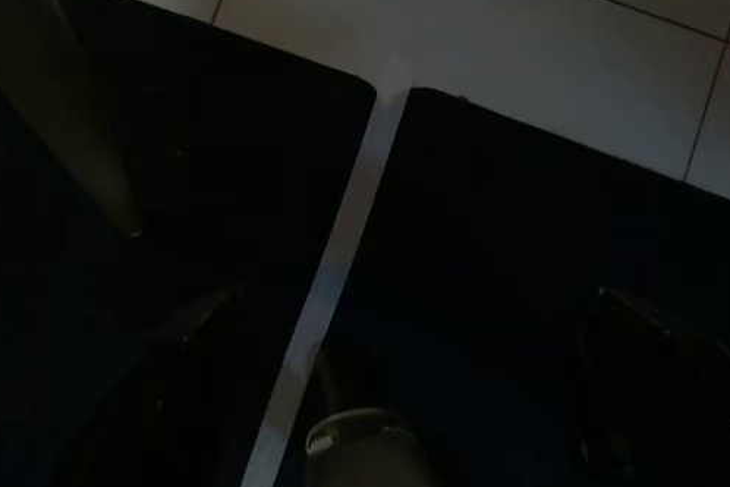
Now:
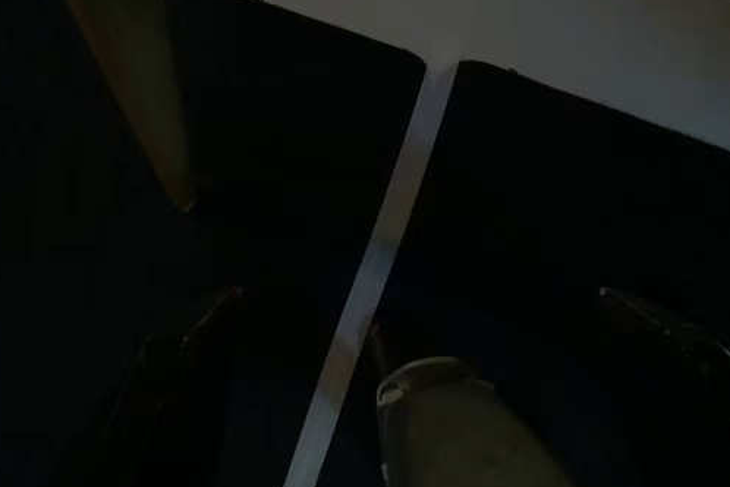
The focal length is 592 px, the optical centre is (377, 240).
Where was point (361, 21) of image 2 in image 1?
[311, 47]
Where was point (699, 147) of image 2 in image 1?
[646, 175]
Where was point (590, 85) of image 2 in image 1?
[539, 113]
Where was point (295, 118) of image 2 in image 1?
[243, 144]
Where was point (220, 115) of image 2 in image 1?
[167, 140]
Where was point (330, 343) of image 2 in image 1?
[278, 372]
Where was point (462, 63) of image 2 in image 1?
[413, 90]
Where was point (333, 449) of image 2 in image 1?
[280, 479]
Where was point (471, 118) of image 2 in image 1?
[421, 145]
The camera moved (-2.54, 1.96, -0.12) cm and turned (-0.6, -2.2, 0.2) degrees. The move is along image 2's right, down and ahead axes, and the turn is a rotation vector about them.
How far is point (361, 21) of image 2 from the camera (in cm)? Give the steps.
In image 1: (311, 47)
Lens distortion: small
Corrected for the turn = (311, 47) rotated by (0.6, 2.2, -0.2) degrees = (333, 41)
Shift in x = 333 − 361 = -28 px
Pixels from centre = 333 − 377 = -44 px
Depth = (focal length × move right − pixels from centre × move ahead) ÷ shift = (592 × (-2.54) − (-44) × (-0.12)) ÷ (-28) = (-1503.68 − 5.28) ÷ (-28) = -1508.96 ÷ (-28) = 53.9 cm
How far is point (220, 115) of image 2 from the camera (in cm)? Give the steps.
In image 1: (167, 140)
Lens distortion: small
Corrected for the turn = (167, 140) rotated by (0.6, 2.2, -0.2) degrees = (192, 136)
Shift in x = 192 − 220 = -28 px
Pixels from centre = 192 − 377 = -185 px
Depth = (focal length × move right − pixels from centre × move ahead) ÷ shift = (592 × (-2.54) − (-185) × (-0.12)) ÷ (-28) = (-1503.68 − 22.2) ÷ (-28) = -1525.88 ÷ (-28) = 54.5 cm
